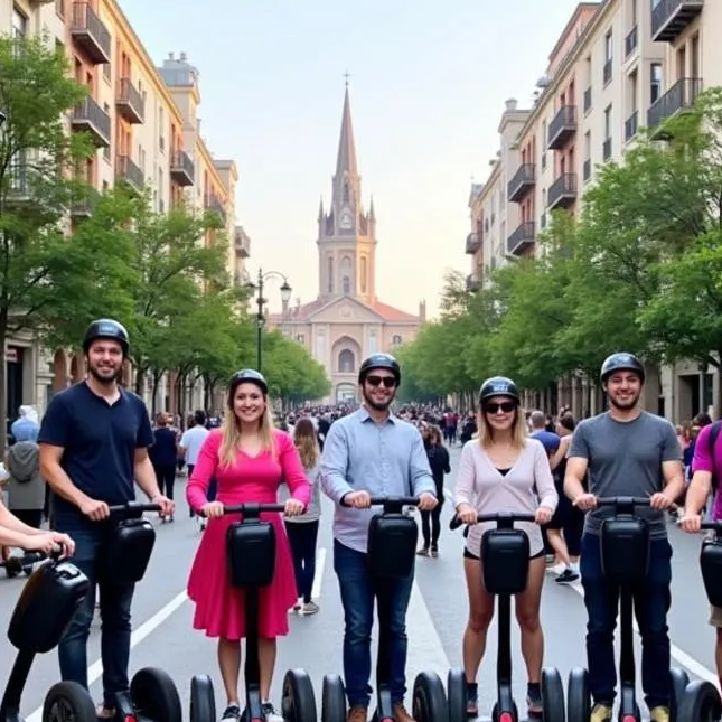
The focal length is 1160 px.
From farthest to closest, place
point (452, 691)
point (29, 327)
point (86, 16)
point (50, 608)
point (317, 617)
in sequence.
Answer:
point (86, 16)
point (29, 327)
point (317, 617)
point (452, 691)
point (50, 608)

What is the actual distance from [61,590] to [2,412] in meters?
20.2

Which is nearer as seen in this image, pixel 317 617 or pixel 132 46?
pixel 317 617

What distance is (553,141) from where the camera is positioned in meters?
57.1

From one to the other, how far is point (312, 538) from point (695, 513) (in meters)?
5.77

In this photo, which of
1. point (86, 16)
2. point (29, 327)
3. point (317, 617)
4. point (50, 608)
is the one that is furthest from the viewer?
point (86, 16)

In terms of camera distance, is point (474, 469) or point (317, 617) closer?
point (474, 469)

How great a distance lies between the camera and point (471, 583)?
5.87 m

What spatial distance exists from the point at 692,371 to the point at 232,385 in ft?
111

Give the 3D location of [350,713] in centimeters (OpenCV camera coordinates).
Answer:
(-5, 174, 564)

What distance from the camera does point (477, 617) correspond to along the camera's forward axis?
5904 mm

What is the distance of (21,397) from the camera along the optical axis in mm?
36352

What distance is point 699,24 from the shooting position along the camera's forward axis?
121 feet

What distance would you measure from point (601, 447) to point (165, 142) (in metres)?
57.3

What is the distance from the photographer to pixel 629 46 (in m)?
44.6

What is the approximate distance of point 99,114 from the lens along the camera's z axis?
1648 inches

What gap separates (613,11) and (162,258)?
21421mm

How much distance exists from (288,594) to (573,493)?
4.88 feet

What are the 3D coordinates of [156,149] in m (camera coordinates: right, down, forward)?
(-10.31, -10.63, 58.53)

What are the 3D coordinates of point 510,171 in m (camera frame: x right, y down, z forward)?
(9.94, -12.52, 77.21)

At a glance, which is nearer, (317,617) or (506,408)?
(506,408)

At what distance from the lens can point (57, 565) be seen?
445 cm

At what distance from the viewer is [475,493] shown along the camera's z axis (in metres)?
5.92
